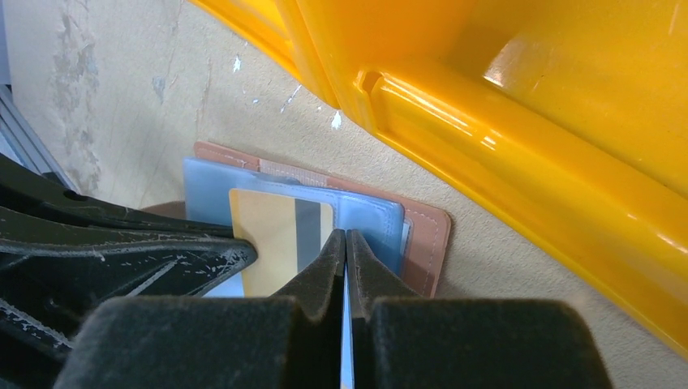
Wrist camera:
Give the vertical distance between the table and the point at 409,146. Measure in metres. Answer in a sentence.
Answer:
It's 0.035 m up.
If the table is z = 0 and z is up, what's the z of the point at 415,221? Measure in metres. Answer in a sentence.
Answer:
It's 0.000 m up.
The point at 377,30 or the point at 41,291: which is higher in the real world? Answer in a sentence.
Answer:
The point at 41,291 is higher.
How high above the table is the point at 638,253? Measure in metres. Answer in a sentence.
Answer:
It's 0.043 m up.
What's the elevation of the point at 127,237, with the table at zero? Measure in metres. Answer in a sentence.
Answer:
Its height is 0.066 m.
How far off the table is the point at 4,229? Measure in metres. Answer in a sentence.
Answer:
Its height is 0.101 m.
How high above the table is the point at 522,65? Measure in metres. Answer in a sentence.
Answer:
Its height is 0.000 m.
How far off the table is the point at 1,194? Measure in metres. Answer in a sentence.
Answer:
Its height is 0.096 m.
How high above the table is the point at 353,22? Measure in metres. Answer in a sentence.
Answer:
Its height is 0.056 m.
